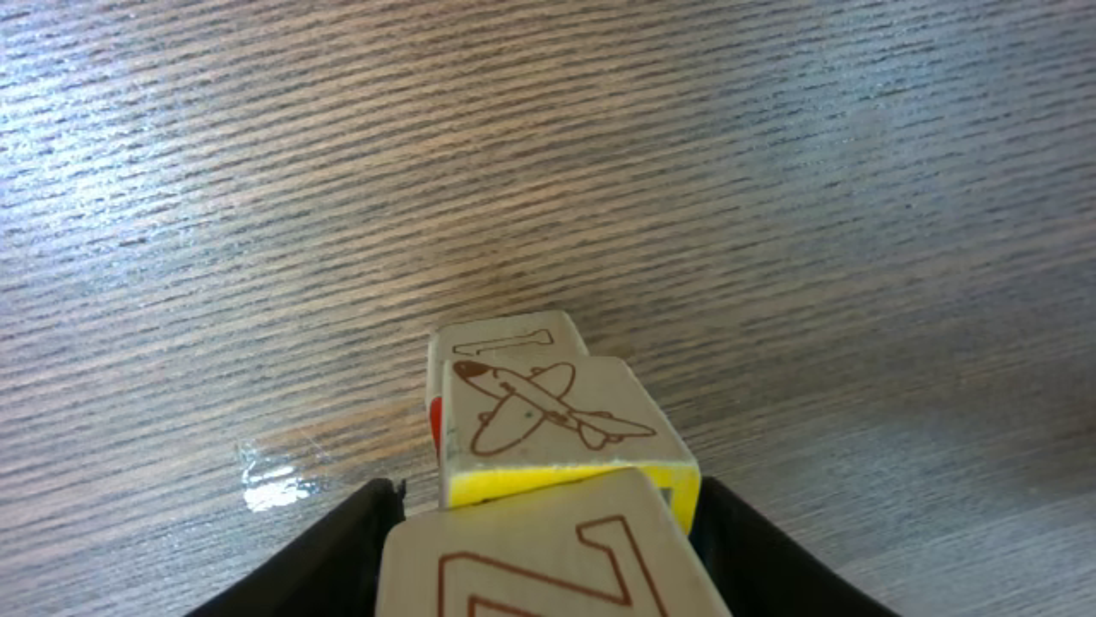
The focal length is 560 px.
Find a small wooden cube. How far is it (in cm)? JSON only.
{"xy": [572, 549], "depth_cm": 6.5}
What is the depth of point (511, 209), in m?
0.112
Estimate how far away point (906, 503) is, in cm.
16.2
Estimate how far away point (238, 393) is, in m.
0.115
